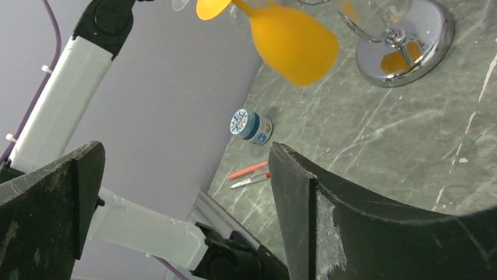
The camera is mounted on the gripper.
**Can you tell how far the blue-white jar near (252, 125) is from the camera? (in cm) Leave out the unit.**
71.2

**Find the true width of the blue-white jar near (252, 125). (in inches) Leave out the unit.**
2.4

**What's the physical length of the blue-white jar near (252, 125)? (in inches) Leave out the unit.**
3.6

